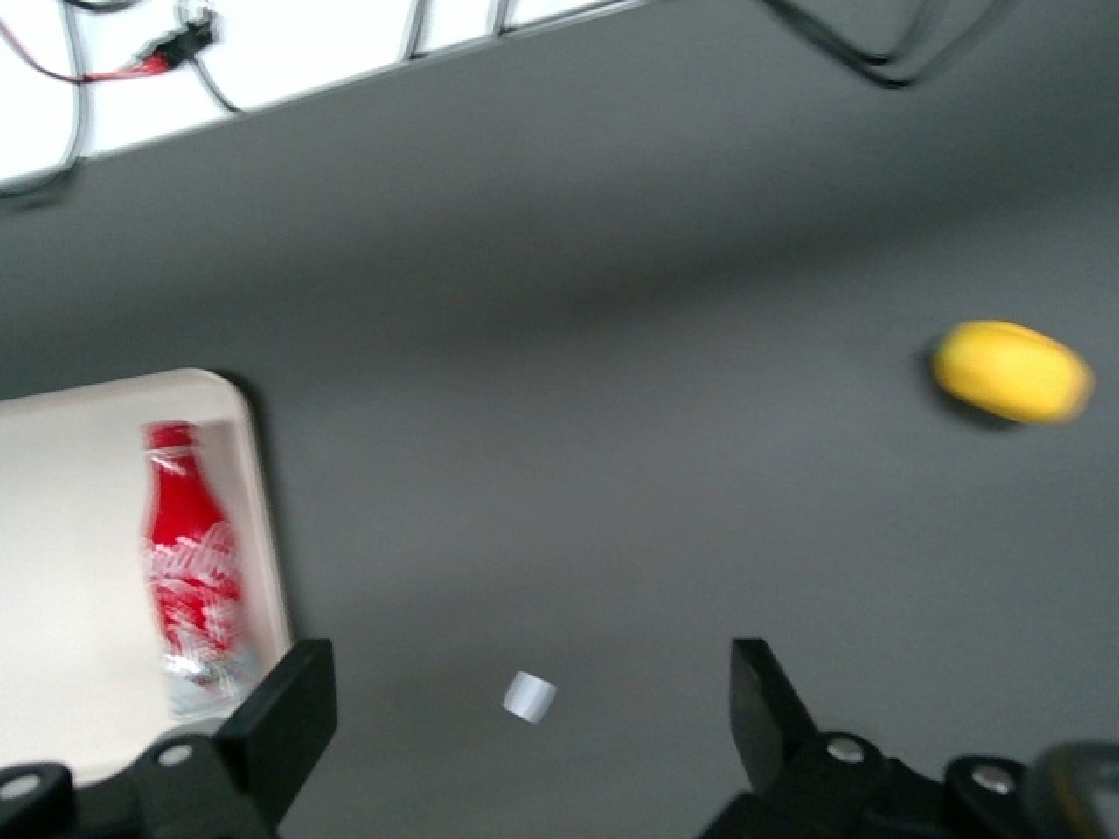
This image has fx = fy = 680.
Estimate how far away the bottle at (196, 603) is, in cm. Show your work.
Actual span ≈ 19.6 cm
Endpoints: (170, 422), (213, 714)
Span in pixels = √((213 - 170)² + (714 - 422)²) = 295 px
Distance = focal length × actual span / span in pixels = 680 × 19.6 / 295 = 45.2 cm
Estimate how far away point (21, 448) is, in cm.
46.9
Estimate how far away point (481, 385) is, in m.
0.456
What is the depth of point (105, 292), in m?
0.466
